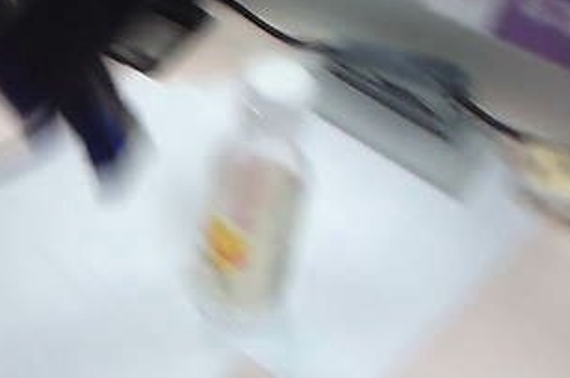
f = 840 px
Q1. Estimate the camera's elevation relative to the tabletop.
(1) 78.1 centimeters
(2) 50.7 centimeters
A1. (2) 50.7 centimeters

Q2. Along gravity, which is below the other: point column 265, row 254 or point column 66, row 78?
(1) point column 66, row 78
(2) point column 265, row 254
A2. (2) point column 265, row 254

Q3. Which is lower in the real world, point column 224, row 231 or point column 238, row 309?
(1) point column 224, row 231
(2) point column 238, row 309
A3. (2) point column 238, row 309

